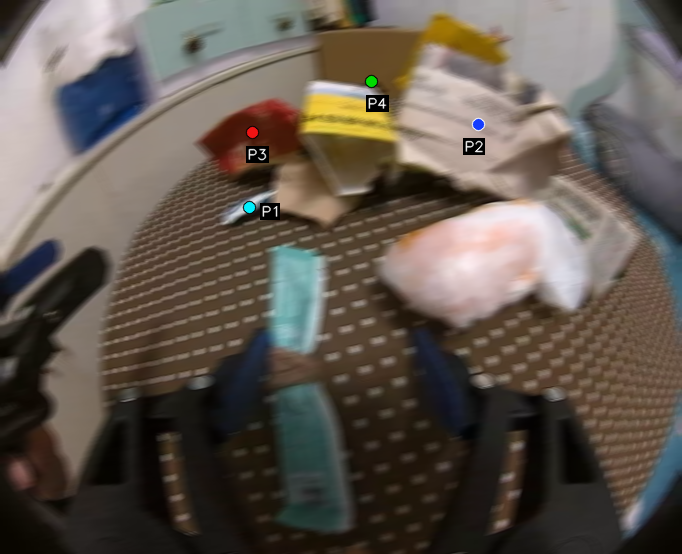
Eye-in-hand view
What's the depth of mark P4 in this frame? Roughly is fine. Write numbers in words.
Eighty-two centimetres
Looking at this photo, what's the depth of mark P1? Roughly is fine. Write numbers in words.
Nineteen centimetres
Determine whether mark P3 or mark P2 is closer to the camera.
Mark P2
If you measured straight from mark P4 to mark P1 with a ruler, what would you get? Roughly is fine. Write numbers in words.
Ninety-two centimetres
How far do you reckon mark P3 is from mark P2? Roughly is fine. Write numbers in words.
Seventeen centimetres
